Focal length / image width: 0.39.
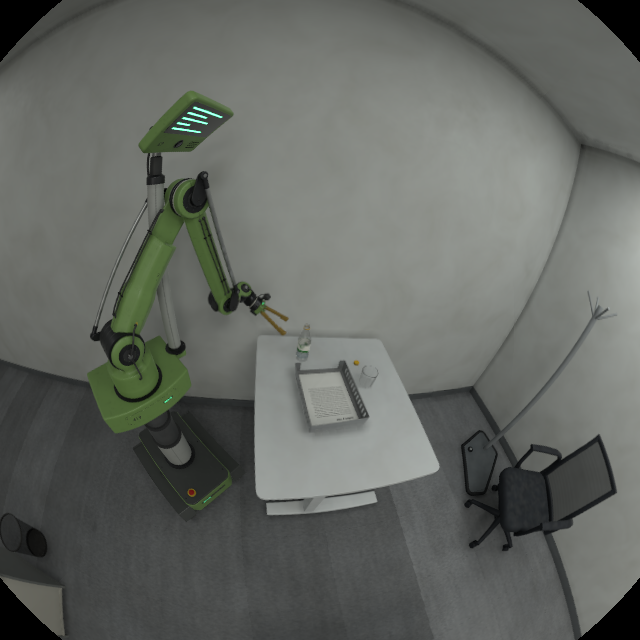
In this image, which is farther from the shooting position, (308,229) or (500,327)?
(500,327)

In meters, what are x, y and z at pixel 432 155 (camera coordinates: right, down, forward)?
(0.545, -0.797, 0.929)

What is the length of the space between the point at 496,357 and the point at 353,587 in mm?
2253

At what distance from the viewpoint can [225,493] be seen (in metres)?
1.195

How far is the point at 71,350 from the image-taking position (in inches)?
47.68

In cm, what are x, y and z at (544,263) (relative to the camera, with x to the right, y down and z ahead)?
(187.6, -47.2, 142.8)

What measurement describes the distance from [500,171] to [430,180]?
0.526 metres

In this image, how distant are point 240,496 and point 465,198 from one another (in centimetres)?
217.7

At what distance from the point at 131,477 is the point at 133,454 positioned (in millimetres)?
178

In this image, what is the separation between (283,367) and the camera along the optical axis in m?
1.195

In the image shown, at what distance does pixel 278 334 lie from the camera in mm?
1426

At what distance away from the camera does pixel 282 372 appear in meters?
1.167

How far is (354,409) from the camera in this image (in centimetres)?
105.0

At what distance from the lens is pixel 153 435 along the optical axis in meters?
0.871

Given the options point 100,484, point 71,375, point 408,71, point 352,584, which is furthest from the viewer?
point 71,375

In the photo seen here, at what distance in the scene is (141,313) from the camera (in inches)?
23.39

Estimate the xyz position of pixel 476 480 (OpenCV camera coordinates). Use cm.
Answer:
(125.2, 128.4, 140.8)

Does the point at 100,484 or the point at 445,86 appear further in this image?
the point at 100,484

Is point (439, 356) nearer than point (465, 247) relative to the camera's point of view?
No

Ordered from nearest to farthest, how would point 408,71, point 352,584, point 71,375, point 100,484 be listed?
point 408,71 < point 352,584 < point 100,484 < point 71,375

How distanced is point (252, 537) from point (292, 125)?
2083mm

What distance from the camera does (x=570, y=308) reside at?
120.6 centimetres

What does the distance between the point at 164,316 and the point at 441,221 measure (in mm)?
1369
